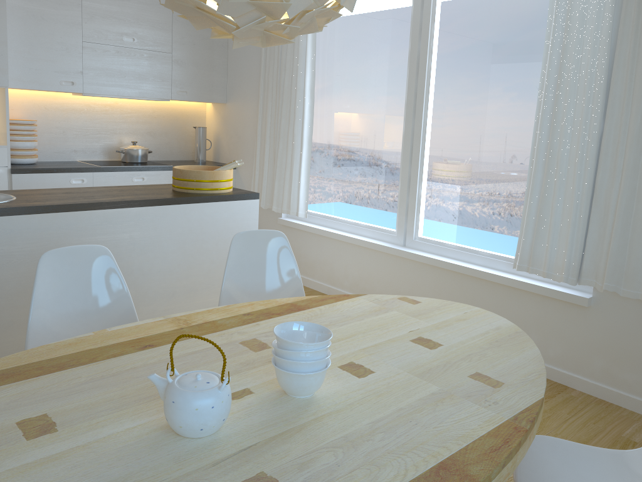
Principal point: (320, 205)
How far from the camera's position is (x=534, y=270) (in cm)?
314

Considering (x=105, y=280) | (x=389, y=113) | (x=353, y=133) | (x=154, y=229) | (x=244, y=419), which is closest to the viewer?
(x=244, y=419)

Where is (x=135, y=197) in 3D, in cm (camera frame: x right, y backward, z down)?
(-102, -306, -5)

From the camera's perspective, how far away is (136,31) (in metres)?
4.84

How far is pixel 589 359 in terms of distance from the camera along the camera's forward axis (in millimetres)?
3068

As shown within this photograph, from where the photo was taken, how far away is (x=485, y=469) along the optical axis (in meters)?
1.13

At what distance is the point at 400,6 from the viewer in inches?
157

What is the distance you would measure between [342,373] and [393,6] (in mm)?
3184

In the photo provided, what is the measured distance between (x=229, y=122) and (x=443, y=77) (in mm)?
2499

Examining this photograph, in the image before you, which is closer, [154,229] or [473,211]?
[154,229]

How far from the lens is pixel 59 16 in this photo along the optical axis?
441 centimetres

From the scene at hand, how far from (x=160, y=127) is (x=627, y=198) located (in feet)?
13.9

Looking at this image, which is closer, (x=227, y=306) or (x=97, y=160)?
(x=227, y=306)

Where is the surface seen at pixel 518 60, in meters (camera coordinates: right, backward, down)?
(1.20, -3.36, -0.88)

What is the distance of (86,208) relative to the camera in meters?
2.79

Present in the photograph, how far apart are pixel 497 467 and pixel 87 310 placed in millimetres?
1592

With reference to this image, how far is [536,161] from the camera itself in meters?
3.13

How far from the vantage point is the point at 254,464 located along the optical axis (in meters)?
1.11

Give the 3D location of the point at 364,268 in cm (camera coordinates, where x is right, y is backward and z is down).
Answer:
(34, -429, 49)

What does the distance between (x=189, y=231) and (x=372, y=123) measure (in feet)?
5.73

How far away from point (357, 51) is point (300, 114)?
709 millimetres

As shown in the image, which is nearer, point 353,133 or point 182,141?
point 353,133

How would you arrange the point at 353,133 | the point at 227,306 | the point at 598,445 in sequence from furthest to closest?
the point at 353,133, the point at 598,445, the point at 227,306
